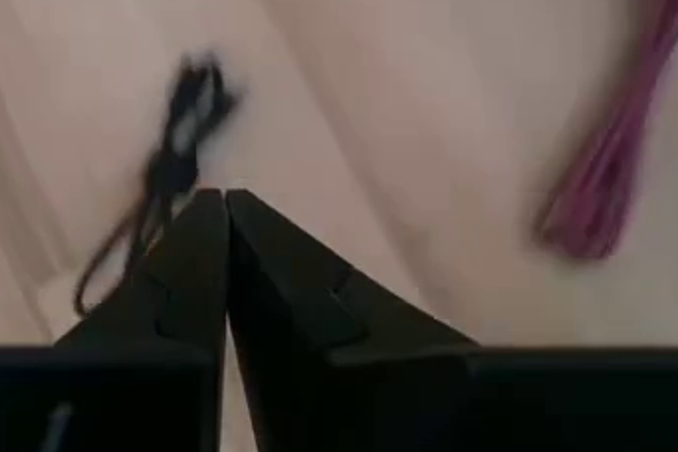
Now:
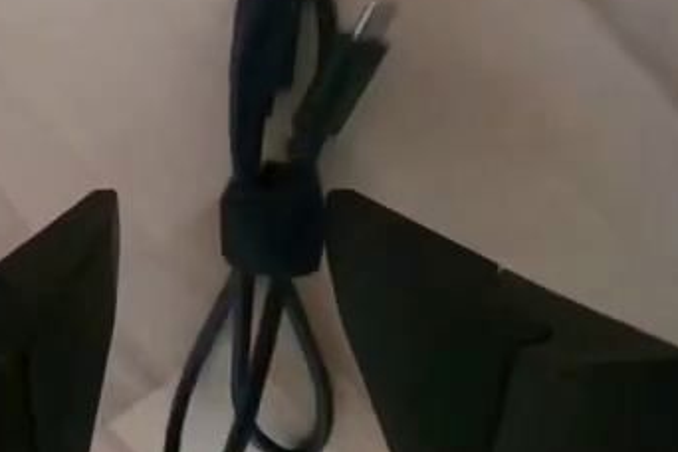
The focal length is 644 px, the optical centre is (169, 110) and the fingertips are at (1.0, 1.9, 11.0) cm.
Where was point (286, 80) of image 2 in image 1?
[193, 104]
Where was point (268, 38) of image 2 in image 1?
[192, 82]
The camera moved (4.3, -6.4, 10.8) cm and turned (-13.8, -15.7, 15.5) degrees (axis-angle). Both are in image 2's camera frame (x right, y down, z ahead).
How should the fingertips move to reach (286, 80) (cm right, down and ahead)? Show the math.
In image 1: (193, 104)
Lens distortion: small
Without the rotation = (193, 104) rotated by (13.8, 15.7, -15.5) degrees = (354, -90)
Disparity in y = -90 - 80 = -170 px
Pixels from centre = -90 - 110 = -200 px
Depth = (focal length * move down - pixels from centre * move ahead) / disparity = (644 * (-6.4) - (-200) * 10.8) / (-170) = (-4121.6 - (-2160)) / (-170) = -1961.6 / (-170) = 11.5 cm
Right of the camera = (x - centre x) * depth / focal length = (286 - 169) * 11.5 / 644 = 2.1 cm
Down from the camera = (y - centre y) * depth / focal length = (80 - 110) * 11.5 / 644 = -0.5 cm
Offset = (right, down, depth) - fingertips = (2.1, -0.5, 11.5) - (1.0, 1.9, 11.0) = (1.1, -2.4, 0.5) cm
Would the fingertips close on that exact spot? no
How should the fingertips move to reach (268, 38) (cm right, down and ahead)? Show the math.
In image 1: (192, 82)
Lens distortion: small
Without the rotation = (192, 82) rotated by (13.8, 15.7, -15.5) degrees = (347, -114)
Disparity in y = -114 - 38 = -152 px
Pixels from centre = -114 - 110 = -224 px
Depth = (focal length * move down - pixels from centre * move ahead) / disparity = (644 * (-6.4) - (-224) * 10.8) / (-152) = (-4121.6 - (-2419.2)) / (-152) = -1702.4 / (-152) = 11.2 cm
Right of the camera = (x - centre x) * depth / focal length = (268 - 169) * 11.2 / 644 = 1.7 cm
Down from the camera = (y - centre y) * depth / focal length = (38 - 110) * 11.2 / 644 = -1.3 cm
Offset = (right, down, depth) - fingertips = (1.7, -1.3, 11.2) - (1.0, 1.9, 11.0) = (0.7, -3.2, 0.2) cm
Would the fingertips close on that exact spot? no
